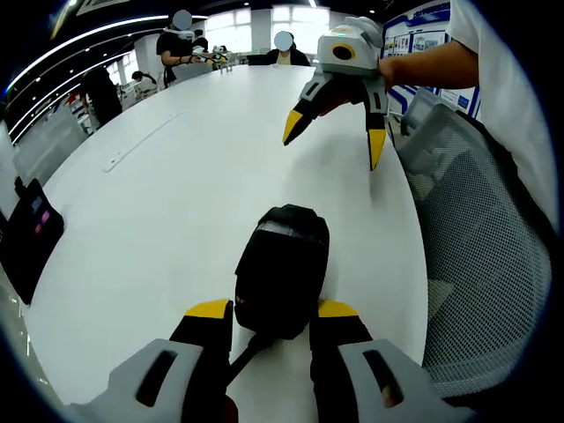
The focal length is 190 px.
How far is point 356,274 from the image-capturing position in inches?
6.54

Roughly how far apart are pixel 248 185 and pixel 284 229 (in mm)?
166

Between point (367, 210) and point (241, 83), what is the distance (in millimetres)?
818

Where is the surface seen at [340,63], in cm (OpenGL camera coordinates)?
(7.7, 18.6, -16.4)

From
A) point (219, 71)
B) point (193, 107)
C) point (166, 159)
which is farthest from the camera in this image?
point (219, 71)

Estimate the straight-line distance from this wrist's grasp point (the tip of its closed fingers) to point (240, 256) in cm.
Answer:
7.7

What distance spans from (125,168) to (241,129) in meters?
0.26

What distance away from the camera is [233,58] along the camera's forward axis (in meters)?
3.05

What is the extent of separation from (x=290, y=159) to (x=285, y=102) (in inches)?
12.12

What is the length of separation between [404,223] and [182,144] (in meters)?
0.41

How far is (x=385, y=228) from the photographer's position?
0.661ft

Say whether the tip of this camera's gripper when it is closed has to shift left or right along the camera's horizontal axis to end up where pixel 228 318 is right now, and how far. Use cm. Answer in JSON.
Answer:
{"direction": "left", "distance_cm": 3.0}

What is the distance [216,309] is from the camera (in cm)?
9.0

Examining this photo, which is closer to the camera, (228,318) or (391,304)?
(228,318)

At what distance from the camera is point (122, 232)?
0.19 m

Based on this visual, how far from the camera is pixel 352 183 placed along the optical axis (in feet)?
0.82

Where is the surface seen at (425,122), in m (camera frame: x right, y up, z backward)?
(0.296, 0.186, -0.251)

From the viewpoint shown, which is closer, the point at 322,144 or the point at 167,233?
the point at 167,233

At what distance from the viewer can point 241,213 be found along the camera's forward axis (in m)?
0.21

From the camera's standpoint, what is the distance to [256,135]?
0.33 meters

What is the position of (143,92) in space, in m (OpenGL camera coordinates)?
(-2.275, 2.062, -2.016)

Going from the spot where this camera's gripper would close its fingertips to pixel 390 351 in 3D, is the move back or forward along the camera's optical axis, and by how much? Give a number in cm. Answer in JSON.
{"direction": "back", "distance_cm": 6.6}

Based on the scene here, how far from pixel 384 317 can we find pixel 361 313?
0.03 m

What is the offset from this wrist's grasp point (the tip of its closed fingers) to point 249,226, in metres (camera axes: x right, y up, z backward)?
(-0.034, 0.046, -0.086)

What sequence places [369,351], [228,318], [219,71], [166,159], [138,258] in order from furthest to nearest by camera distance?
[219,71] → [166,159] → [138,258] → [228,318] → [369,351]

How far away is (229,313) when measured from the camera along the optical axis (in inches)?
3.59

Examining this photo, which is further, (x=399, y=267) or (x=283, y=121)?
(x=283, y=121)
